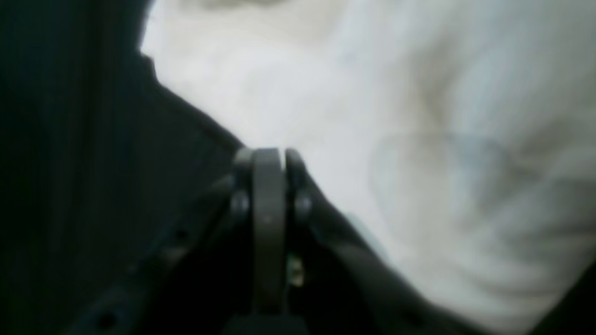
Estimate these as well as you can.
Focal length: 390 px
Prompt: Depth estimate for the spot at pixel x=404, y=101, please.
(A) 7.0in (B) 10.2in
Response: (A)

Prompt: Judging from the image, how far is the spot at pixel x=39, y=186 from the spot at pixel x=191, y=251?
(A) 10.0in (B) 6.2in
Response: (A)

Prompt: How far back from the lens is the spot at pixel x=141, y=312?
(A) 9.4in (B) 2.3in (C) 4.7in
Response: (B)

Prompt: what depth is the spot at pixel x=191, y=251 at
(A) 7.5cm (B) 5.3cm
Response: (A)

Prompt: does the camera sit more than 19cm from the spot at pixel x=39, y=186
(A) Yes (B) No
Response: (A)

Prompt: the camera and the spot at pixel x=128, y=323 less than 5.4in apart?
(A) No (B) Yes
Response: (B)

